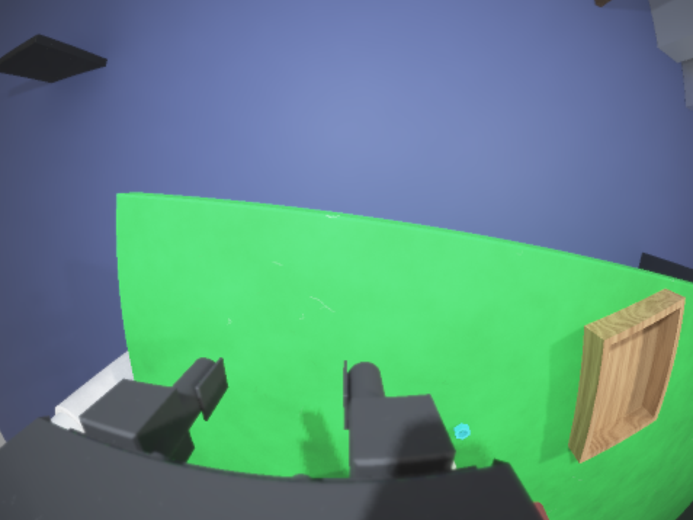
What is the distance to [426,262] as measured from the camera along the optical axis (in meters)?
0.208

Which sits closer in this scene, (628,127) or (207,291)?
(207,291)

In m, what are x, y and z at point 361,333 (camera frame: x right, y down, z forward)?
(0.010, 0.053, 0.222)

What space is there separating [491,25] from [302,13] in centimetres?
64.6

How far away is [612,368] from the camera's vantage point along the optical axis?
214mm

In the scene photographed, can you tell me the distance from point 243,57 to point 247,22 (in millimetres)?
145

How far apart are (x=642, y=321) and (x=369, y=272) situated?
0.238m

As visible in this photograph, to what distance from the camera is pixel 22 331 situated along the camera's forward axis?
1.260 m

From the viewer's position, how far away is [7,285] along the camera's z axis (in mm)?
1191

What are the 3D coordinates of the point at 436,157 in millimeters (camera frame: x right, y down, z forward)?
(279, -317, 909)

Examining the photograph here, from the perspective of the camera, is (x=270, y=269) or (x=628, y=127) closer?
(x=270, y=269)

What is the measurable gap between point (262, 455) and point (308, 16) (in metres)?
1.154

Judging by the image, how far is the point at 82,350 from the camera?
1207 mm

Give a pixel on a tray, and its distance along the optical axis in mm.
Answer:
[626, 372], 214 mm

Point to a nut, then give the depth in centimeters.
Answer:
[462,433], 23.6 centimeters

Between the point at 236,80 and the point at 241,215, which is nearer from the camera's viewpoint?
the point at 241,215

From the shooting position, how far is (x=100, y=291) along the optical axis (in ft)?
3.635

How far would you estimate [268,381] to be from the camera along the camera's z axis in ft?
0.781

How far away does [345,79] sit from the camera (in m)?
0.872
